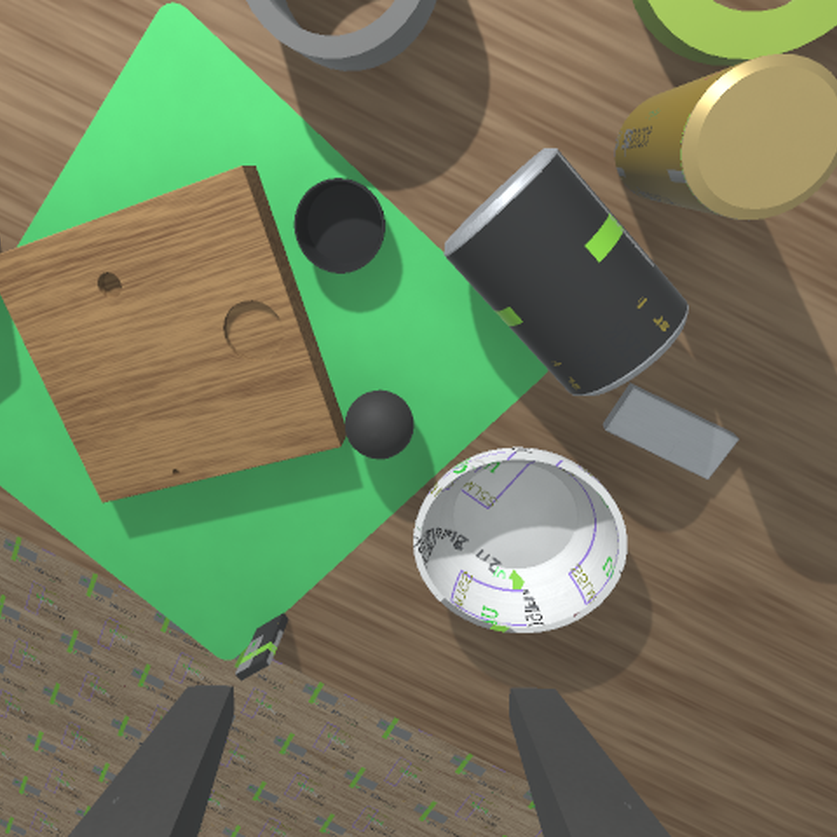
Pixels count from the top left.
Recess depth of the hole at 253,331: 0.5 cm
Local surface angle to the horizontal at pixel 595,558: 61°
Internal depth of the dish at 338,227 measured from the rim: 1.6 cm
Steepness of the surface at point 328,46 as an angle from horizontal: 0°
